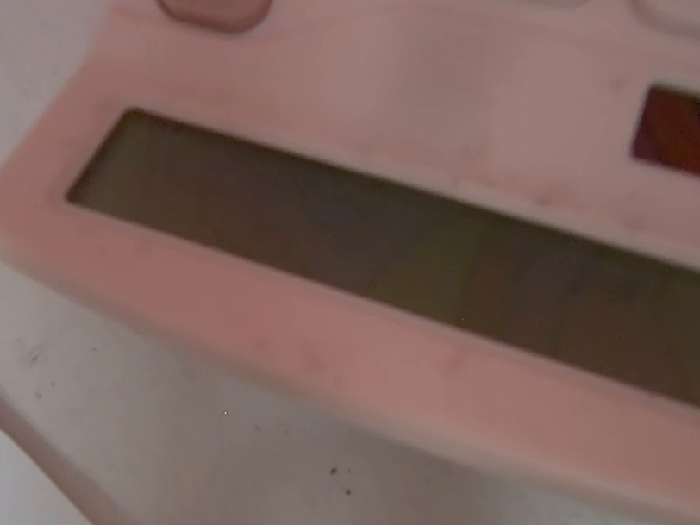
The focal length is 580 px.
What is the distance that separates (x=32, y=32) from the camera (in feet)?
0.391

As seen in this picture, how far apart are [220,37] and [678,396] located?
0.073 m

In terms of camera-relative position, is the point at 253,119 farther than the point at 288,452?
No

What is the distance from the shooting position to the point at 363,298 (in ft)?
0.224

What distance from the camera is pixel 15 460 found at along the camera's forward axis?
0.353 ft

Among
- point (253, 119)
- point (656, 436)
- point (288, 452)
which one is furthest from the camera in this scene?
point (288, 452)

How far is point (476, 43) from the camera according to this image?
8.6 centimetres

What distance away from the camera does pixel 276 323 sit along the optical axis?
6.5 cm

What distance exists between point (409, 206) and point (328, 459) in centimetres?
5.1

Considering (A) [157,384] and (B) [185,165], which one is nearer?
(B) [185,165]

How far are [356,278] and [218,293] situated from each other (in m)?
0.016

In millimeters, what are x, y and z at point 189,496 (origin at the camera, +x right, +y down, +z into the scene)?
(-32, 43, 105)

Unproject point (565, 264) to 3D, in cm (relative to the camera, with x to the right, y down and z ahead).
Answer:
(2.5, 0.1, 7.4)

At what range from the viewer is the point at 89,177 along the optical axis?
7.6 cm

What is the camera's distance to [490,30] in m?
0.086

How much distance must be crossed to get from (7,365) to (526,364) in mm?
101

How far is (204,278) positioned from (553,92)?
0.051 metres

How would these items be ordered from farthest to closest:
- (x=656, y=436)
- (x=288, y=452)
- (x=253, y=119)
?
(x=288, y=452) → (x=253, y=119) → (x=656, y=436)

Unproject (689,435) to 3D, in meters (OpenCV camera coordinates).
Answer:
(0.034, 0.017, 0.063)

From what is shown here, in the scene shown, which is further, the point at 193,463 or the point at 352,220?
the point at 193,463

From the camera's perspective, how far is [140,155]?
7.8 cm

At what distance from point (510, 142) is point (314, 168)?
2.6cm

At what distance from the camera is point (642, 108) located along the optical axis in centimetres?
8.3
